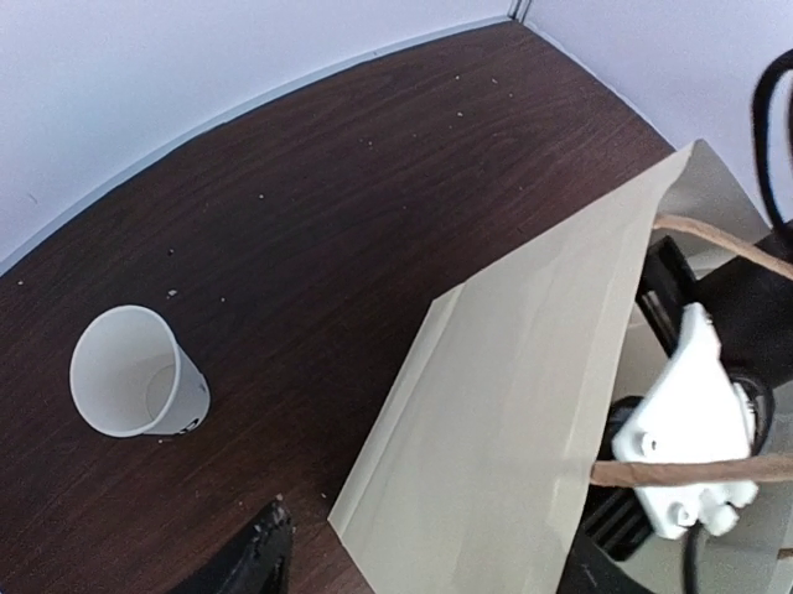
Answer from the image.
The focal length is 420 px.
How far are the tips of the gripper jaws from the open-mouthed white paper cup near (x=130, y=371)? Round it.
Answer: The fingertips are 29 centimeters from the open-mouthed white paper cup near (x=130, y=371).
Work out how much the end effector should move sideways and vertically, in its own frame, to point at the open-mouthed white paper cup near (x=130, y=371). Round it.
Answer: The in-plane displacement from the gripper axis to the open-mouthed white paper cup near (x=130, y=371) amounts to 23 centimeters to the left and 8 centimeters down.
